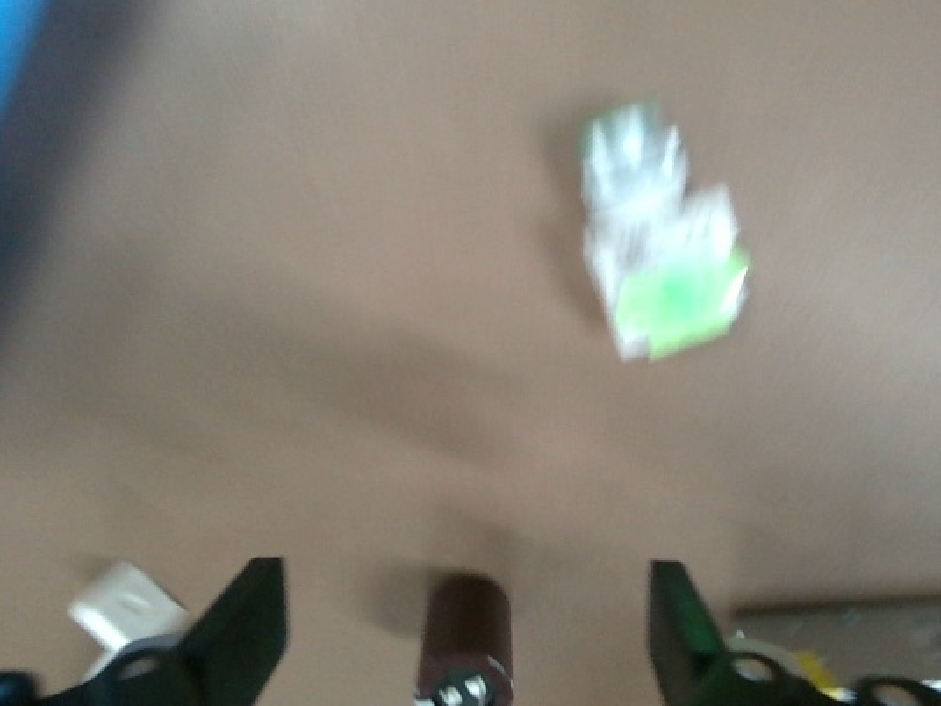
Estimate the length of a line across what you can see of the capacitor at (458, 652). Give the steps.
Real size ≈ 2.8 cm
Edges: (422, 652), (511, 652)
Size in the image = 511 − 422 = 89 px
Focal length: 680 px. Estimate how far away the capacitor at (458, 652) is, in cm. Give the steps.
Distance = focal length × real size ÷ size in the image = 680 × 2.8 ÷ 89 = 21.4 cm
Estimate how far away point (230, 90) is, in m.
0.195
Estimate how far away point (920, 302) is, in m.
0.215
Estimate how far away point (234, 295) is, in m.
0.211
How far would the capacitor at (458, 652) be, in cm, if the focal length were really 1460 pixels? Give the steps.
Distance = focal length × real size ÷ size in the image = 1460 × 2.8 ÷ 89 = 45.9 cm
